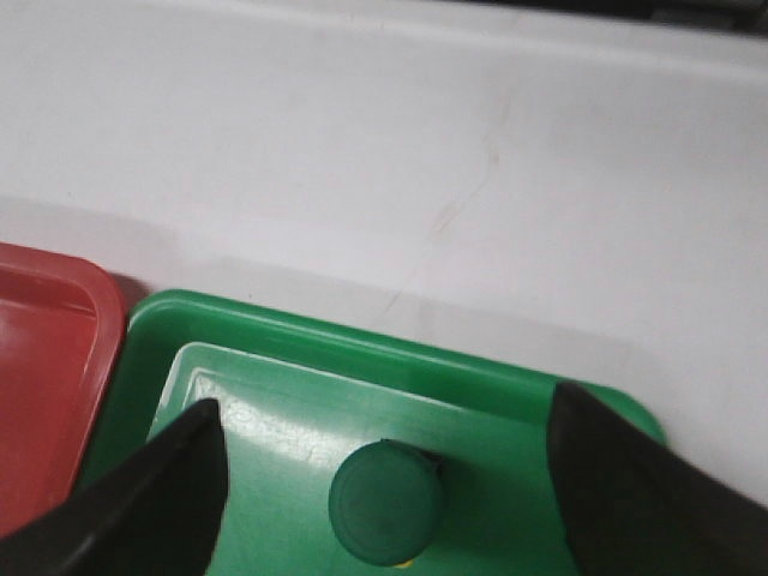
Figure out the distance from the fingertips to the green button near (385,501). Give it in millimetres. Just the number. -> 88
I need to know whether the green tray near (307,390) is less than 100 mm from the hand's fingertips. (yes/no) -> No.
